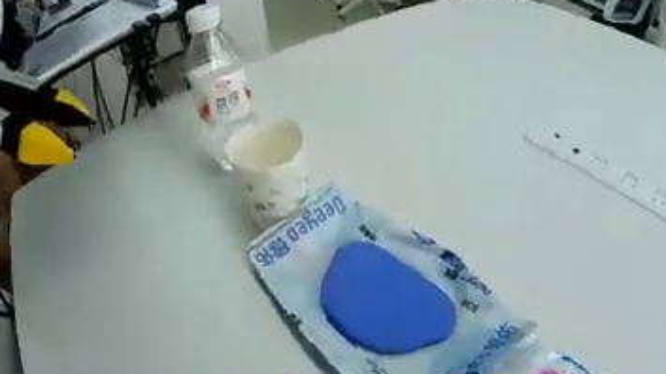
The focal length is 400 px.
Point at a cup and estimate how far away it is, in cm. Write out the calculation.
Pixel: (283, 186)
Endpoints: (242, 182), (303, 156)
Span in pixels = sqrt((303 - 242)^2 + (182 - 156)^2) = 66 px
Actual span: about 5.2 cm
Distance from the camera = focal length * actual span / span in pixels = 400 * 5.2 / 66 = 31.5 cm
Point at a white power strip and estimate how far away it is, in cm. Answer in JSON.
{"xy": [568, 150], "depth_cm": 40.9}
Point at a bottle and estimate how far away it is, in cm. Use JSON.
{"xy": [214, 55], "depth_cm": 33.1}
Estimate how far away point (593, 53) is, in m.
0.62
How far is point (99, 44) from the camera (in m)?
0.42
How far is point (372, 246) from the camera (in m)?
0.32
